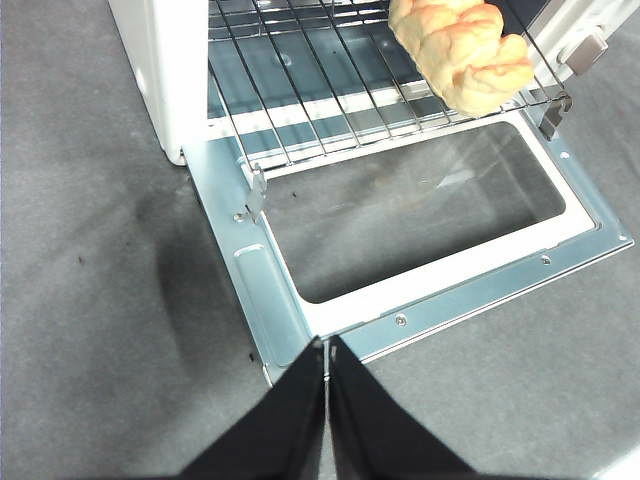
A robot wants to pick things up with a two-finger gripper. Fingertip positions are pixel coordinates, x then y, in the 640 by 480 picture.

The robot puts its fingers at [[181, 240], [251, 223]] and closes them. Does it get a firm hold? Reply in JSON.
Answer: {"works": false, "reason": "finger_hits_object"}

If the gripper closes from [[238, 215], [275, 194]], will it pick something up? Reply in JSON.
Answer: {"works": true}

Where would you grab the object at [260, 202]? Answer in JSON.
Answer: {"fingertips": [[219, 206], [282, 190]]}

